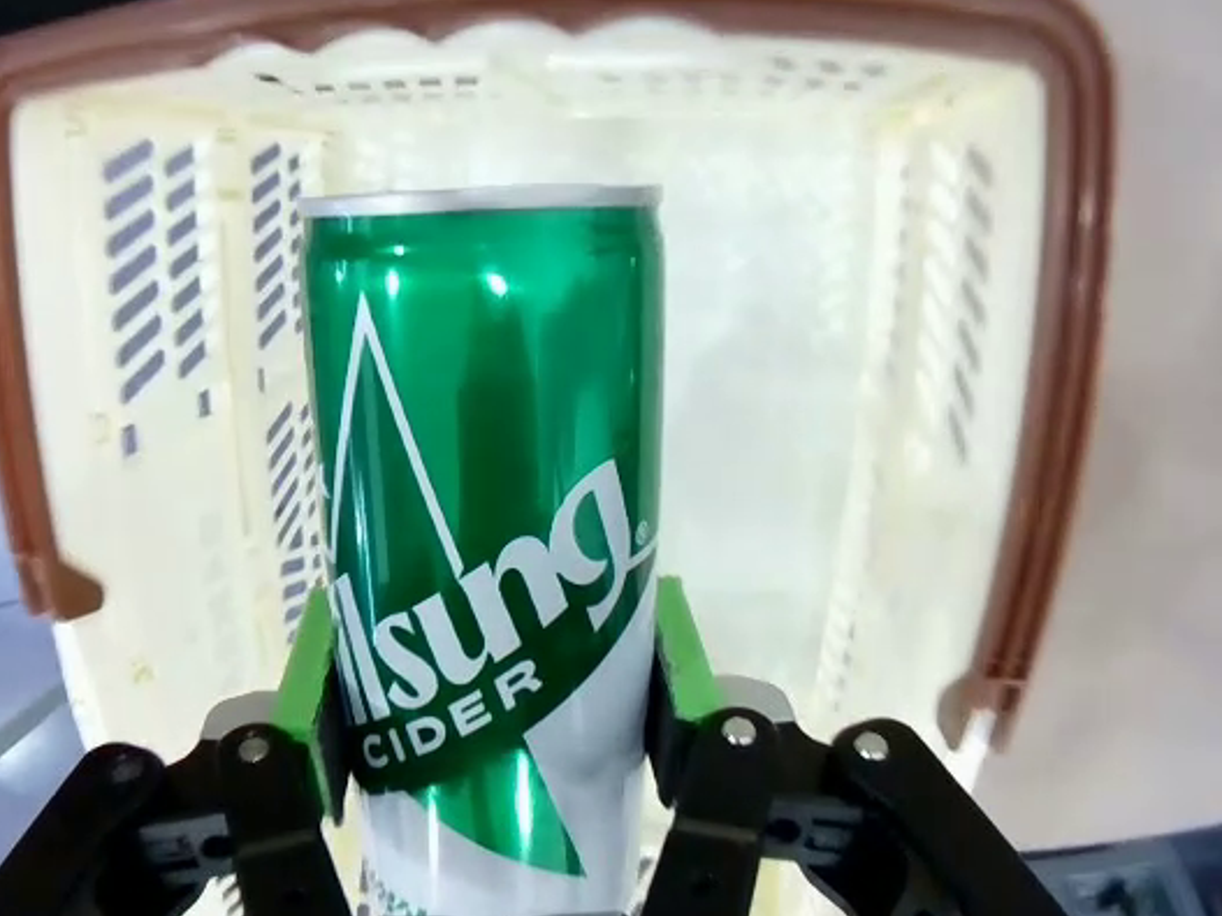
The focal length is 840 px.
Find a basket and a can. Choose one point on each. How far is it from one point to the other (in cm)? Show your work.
Basket: pixel (875, 137), depth: about 29.6 cm
Can: pixel (483, 323), depth: about 9.7 cm
Difference in the image plane: about 17.7 cm
Depth difference = 29.6 - 9.7 = 19.9 cm
Total distance = sqrt(difference in the image plane^2 + depth difference^2) = sqrt(17.7^2 + 19.9^2) = 26.6 cm
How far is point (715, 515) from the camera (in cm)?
36.1
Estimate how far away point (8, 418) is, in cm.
19.5
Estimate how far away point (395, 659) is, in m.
0.110
